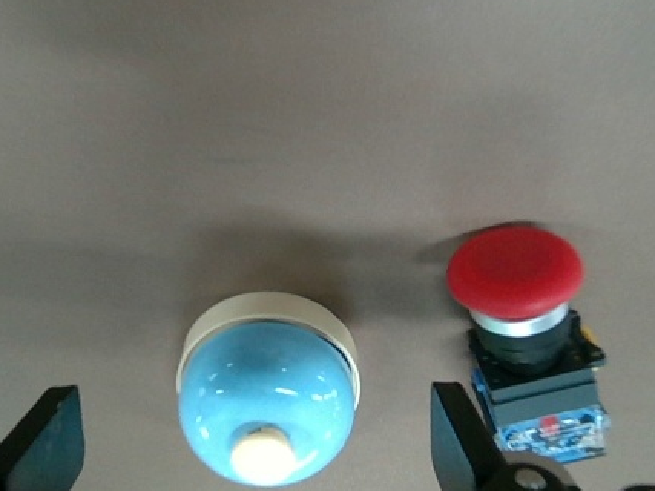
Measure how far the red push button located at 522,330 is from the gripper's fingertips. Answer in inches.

approx 3.0 in

